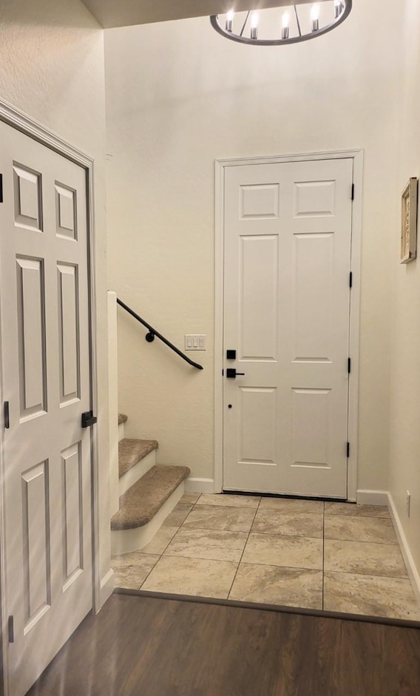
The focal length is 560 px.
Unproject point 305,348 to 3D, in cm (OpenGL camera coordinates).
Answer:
(65, 0, -386)

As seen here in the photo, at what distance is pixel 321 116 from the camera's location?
3723 mm

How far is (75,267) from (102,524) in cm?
116

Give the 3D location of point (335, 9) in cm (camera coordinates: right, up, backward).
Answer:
(76, 205, -342)

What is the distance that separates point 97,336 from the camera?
8.03 feet

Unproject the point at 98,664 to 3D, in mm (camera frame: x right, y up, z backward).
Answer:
(-416, -1184, -2090)

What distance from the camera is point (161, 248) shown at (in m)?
4.03

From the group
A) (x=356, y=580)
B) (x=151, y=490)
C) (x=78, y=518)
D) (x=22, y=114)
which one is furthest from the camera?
(x=151, y=490)

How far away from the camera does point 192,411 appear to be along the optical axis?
406cm

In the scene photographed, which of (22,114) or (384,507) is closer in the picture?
(22,114)

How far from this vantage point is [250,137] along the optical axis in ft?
12.6

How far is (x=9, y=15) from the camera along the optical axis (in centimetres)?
173

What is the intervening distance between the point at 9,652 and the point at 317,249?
2933mm

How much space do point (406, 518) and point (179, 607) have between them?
4.29 feet

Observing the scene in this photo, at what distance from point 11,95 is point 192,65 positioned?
2470 millimetres

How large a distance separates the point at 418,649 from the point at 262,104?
3278mm

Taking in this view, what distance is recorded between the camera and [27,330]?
6.24 feet

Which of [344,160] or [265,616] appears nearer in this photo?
[265,616]

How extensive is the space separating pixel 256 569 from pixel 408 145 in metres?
2.46

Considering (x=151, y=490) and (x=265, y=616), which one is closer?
(x=265, y=616)

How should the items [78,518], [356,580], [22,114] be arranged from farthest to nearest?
1. [356,580]
2. [78,518]
3. [22,114]

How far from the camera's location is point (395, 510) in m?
3.42

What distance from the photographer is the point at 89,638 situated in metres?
2.25
